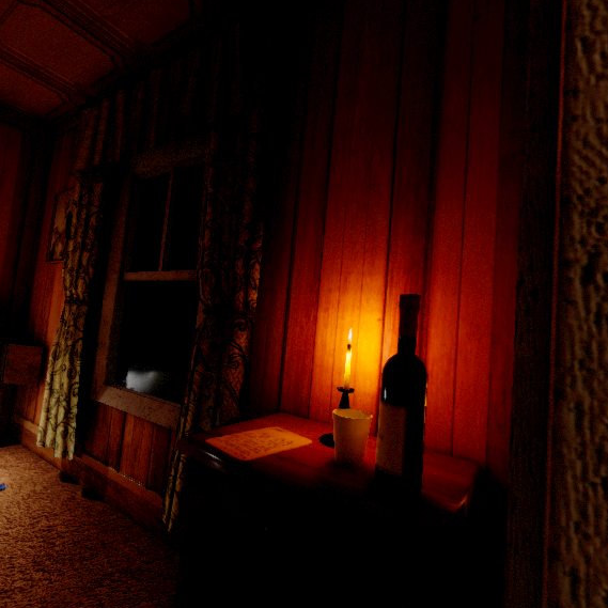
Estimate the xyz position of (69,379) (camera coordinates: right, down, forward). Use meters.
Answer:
(-1.55, 0.50, 2.28)

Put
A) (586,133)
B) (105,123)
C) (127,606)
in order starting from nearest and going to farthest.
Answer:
(586,133) < (127,606) < (105,123)

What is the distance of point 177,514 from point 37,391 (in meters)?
2.15

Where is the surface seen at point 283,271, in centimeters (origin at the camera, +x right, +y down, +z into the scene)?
(-9, -15, 158)

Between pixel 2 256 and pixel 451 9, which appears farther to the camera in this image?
pixel 2 256

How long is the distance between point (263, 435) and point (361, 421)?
0.38m

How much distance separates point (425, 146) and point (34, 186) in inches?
145

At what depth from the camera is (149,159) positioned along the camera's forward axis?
7.47 feet

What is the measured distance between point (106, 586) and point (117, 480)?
701 millimetres

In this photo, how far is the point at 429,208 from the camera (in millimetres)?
1243

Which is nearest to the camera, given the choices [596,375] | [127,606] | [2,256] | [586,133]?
[596,375]

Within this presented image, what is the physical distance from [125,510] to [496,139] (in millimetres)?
2628

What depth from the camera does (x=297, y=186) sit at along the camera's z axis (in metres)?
1.59

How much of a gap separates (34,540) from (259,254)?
73.5 inches

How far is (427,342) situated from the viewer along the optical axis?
1.19m

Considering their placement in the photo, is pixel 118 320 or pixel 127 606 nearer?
pixel 127 606

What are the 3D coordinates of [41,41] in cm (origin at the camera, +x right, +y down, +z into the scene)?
(-173, -173, 227)

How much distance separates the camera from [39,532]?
183 centimetres

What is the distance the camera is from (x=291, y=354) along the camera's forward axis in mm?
1510

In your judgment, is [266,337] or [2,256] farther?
[2,256]

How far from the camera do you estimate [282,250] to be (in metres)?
1.60

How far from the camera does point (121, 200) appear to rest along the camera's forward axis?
7.91ft

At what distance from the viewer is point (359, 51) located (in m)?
1.49
